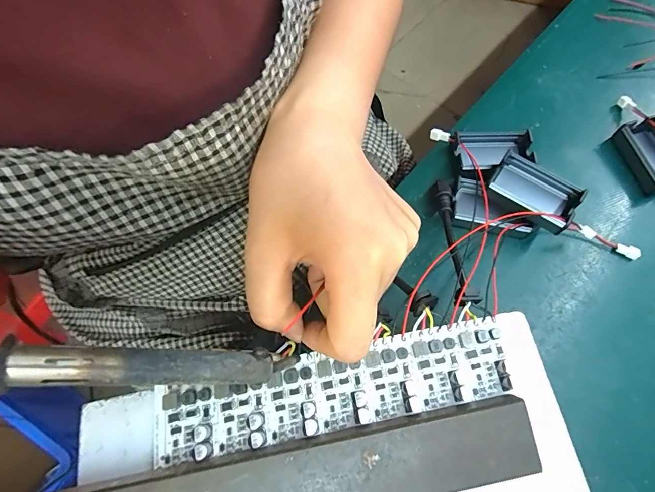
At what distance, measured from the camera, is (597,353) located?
0.21 meters

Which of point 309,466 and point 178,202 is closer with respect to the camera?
point 309,466

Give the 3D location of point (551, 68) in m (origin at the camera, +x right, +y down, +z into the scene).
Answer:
(0.177, -0.140, 0.278)

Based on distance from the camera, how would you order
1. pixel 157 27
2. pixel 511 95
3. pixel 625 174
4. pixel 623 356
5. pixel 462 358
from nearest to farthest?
pixel 157 27 → pixel 462 358 → pixel 623 356 → pixel 625 174 → pixel 511 95

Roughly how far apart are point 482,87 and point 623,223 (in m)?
1.09

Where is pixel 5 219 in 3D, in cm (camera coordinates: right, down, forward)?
(-13.3, -1.1, 16.6)

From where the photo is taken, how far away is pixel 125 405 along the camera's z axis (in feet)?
0.60

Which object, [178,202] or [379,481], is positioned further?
[178,202]

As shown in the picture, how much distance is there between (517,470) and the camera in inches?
5.83

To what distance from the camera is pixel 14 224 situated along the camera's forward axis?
16.9 cm

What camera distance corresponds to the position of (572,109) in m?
0.27

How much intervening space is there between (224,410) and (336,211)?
10.8 centimetres

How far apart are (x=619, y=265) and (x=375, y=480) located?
20.3 centimetres

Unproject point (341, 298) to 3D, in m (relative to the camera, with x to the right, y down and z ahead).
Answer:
(0.006, 0.020, 0.142)

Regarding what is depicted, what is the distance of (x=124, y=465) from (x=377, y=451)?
114 millimetres

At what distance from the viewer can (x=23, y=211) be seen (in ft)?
0.55

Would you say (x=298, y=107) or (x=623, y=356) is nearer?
(x=298, y=107)

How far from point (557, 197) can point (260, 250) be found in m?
0.19

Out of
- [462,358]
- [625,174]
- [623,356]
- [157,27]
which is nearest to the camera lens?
[157,27]

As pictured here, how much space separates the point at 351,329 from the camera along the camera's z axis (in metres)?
0.14

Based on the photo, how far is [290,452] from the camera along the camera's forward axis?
0.15 metres

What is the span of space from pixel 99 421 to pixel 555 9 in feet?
5.00

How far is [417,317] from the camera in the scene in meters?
0.18
